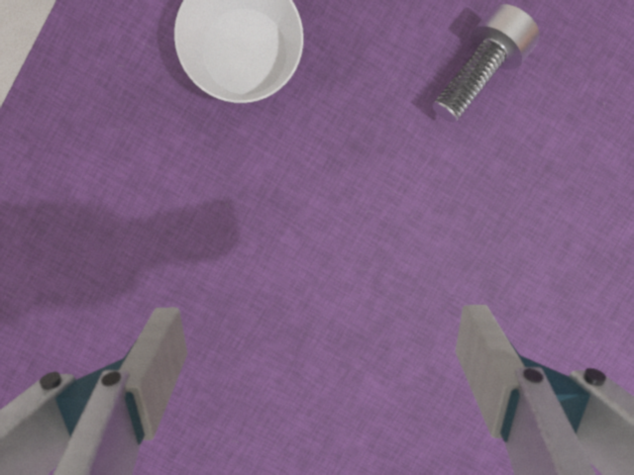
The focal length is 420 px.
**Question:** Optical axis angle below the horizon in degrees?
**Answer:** 84 degrees.

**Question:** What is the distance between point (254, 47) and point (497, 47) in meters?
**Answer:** 0.157 m.

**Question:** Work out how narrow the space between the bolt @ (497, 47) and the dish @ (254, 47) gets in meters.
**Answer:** 0.091 m.

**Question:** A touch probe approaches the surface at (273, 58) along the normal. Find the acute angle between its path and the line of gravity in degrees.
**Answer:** 0 degrees.

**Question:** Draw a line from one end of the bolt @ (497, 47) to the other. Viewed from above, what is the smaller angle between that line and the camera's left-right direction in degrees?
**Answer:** 51 degrees.

